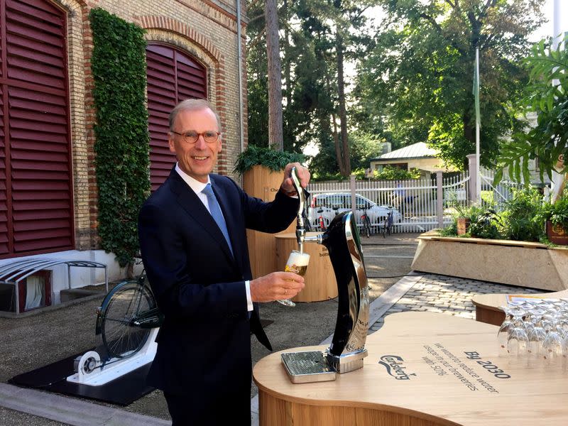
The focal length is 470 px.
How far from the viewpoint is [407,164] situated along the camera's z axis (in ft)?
131

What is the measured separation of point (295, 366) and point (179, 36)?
1043 centimetres

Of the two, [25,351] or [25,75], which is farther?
[25,75]

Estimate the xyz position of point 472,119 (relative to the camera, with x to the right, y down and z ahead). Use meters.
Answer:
(9.33, -4.62, 23.41)

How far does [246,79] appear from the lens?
13594 mm

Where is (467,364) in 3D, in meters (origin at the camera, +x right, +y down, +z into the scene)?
(0.76, 0.63, 1.96)

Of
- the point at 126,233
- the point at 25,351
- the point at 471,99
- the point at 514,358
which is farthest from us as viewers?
the point at 471,99

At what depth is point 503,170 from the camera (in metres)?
2.18

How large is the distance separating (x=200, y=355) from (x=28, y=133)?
7.13m

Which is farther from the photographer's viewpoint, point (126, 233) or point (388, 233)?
point (388, 233)

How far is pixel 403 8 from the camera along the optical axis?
2444cm

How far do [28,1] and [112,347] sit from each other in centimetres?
625

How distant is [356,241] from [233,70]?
39.0ft

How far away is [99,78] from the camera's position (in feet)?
27.7

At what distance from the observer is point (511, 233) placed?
8492 millimetres

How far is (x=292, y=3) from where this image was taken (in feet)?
80.4

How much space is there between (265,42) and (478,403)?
26.2m

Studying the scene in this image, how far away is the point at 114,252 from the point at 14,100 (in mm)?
3020

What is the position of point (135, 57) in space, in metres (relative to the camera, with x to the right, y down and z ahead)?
(-2.84, -2.98, 9.09)

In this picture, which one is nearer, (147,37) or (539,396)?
(539,396)

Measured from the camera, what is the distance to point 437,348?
2154 mm

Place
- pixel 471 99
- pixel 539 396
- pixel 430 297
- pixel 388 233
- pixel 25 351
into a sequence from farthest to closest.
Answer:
pixel 471 99, pixel 388 233, pixel 430 297, pixel 25 351, pixel 539 396

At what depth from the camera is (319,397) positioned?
1.69 metres
